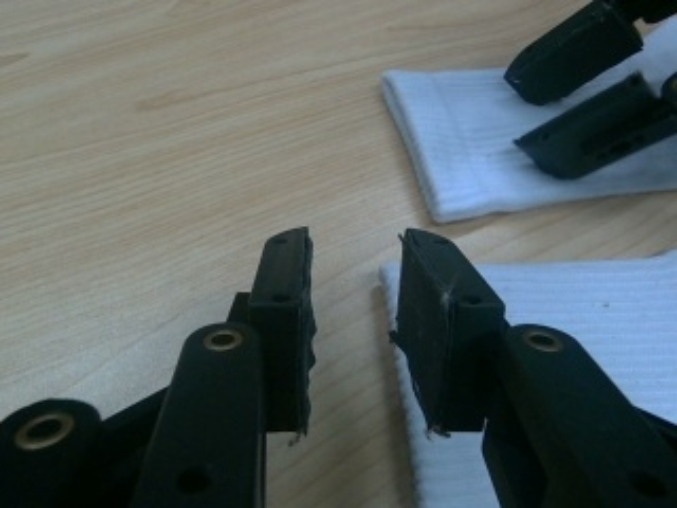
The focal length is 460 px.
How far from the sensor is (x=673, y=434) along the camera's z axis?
6.3cm

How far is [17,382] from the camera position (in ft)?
0.41

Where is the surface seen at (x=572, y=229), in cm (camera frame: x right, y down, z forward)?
(8.0, -0.8, 16.2)

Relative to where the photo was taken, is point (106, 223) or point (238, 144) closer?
point (106, 223)

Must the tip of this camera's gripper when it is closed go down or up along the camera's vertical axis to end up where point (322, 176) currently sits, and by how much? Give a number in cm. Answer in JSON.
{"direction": "up", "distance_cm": 3.6}

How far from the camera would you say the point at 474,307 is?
2.93 inches

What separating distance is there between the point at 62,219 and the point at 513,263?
152 millimetres

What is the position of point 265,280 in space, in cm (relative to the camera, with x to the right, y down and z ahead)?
(-1.3, 0.5, 8.3)

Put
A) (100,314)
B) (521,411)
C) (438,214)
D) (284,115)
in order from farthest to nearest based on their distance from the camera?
(284,115)
(438,214)
(100,314)
(521,411)

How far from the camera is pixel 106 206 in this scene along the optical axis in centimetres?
15.5

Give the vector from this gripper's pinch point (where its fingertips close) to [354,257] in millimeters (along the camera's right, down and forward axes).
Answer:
(2, -7, 37)

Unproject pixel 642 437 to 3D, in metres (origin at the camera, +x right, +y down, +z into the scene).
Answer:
(0.035, 0.021, 0.054)

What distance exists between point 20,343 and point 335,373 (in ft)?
0.31

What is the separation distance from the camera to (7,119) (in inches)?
6.82

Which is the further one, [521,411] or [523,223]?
[523,223]

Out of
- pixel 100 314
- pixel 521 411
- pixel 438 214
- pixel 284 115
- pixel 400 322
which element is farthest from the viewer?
pixel 284 115

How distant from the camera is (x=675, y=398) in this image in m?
0.13

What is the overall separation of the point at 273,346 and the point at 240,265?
74mm

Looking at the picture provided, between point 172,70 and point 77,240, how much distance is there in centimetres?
8.7

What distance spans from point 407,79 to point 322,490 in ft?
0.50

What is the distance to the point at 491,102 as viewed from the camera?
0.608ft

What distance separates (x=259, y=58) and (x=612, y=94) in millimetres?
136

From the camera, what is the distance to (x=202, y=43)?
202mm

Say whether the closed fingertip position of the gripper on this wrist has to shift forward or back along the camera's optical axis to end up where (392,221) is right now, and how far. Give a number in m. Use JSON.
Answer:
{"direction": "forward", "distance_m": 0.045}

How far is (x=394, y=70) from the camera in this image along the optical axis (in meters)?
0.19

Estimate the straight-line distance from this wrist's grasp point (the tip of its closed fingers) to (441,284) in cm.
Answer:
3.6

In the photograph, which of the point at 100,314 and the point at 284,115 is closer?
the point at 100,314
